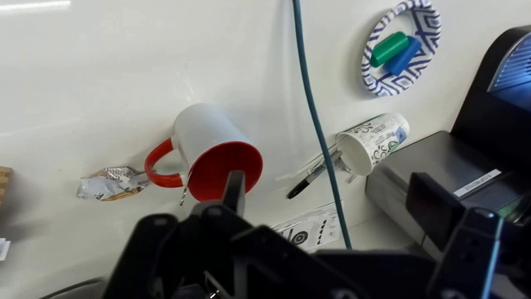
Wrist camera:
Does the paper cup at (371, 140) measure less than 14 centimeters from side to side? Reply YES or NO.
YES
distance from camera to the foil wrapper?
It's roughly 38.8 centimeters from the lens.
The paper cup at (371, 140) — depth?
It's about 51.9 centimeters away.
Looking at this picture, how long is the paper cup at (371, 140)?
around 13.2 centimeters
